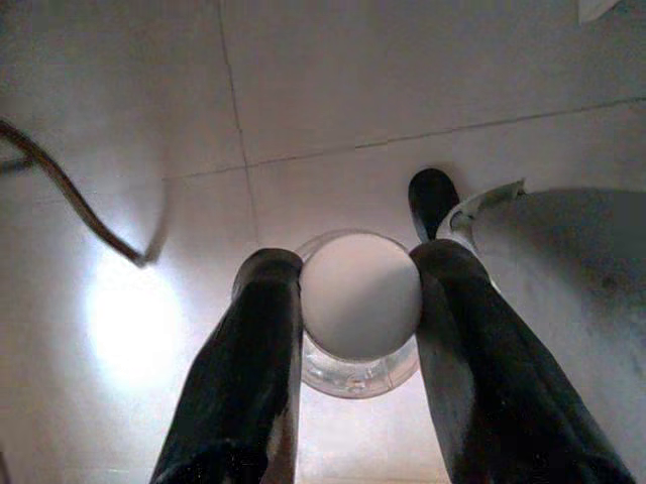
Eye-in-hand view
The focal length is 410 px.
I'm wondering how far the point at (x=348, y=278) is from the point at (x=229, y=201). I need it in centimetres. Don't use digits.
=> Sixty-two centimetres.
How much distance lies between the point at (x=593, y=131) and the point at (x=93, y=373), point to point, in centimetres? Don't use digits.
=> Ninety-four centimetres.
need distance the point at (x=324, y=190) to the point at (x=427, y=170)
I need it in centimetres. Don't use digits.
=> Sixteen centimetres.
